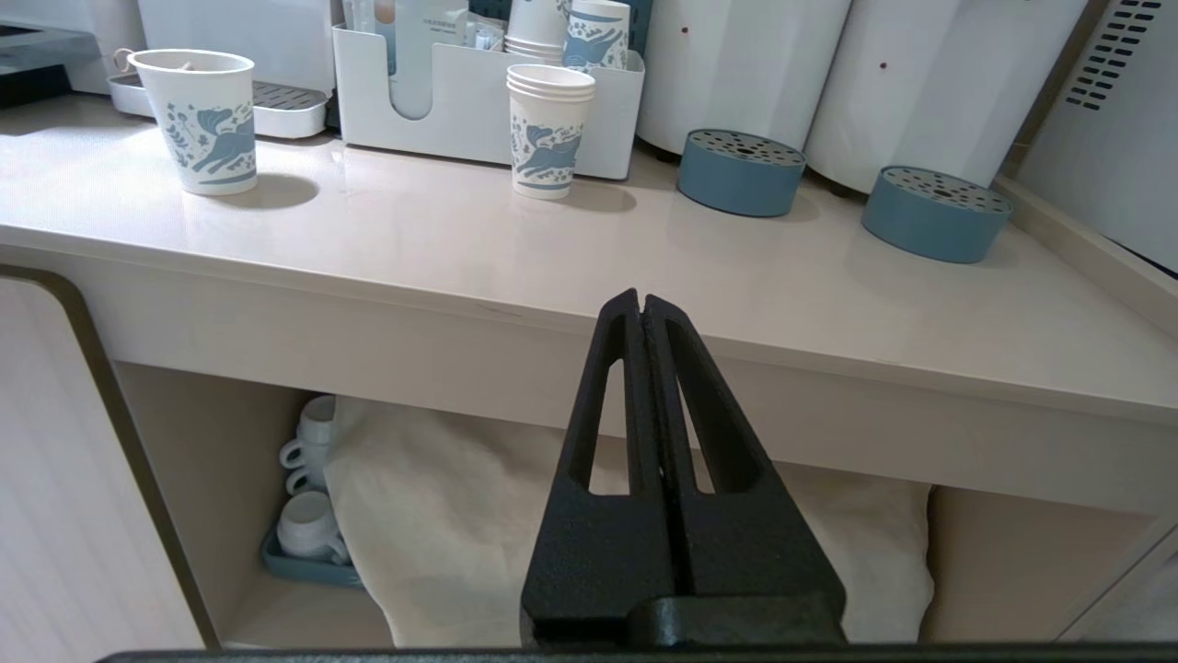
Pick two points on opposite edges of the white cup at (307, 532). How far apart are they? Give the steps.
True size ≈ 8.1 cm
Endpoints: (294, 495), (318, 560)
Apparent size = √((318 − 294)² + (560 − 495)²) = 69 px
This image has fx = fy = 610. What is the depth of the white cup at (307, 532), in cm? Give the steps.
Distance = focal length × true size / apparent size = 610 × 8.1 / 69 = 71.6 cm
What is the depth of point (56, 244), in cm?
37.7
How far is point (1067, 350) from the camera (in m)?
0.43
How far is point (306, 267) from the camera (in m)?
0.38
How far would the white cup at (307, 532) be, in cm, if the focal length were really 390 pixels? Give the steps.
Distance = focal length × true size / apparent size = 390 × 8.1 / 69 = 45.8 cm
